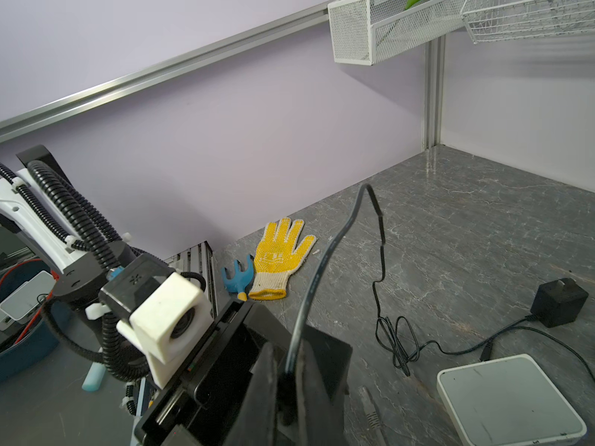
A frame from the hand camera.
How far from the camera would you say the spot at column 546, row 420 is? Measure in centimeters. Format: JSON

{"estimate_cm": 25.9}

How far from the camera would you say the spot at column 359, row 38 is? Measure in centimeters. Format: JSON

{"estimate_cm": 46.0}

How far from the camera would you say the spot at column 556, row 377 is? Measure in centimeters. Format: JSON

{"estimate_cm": 29.8}

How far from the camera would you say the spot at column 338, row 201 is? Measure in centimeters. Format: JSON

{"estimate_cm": 66.0}

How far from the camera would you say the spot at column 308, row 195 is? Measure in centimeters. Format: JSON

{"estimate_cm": 72.5}

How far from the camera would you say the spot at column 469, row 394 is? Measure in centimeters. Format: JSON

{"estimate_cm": 28.7}

